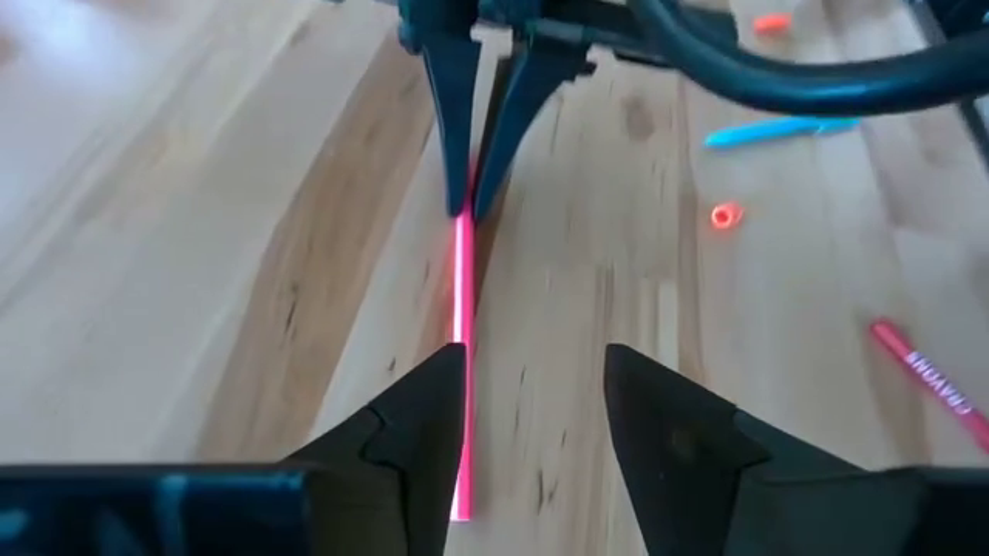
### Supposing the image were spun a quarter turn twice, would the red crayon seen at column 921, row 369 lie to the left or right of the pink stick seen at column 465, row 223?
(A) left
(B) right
A

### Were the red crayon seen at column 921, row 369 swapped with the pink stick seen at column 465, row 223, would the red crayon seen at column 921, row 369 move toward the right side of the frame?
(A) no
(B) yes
A

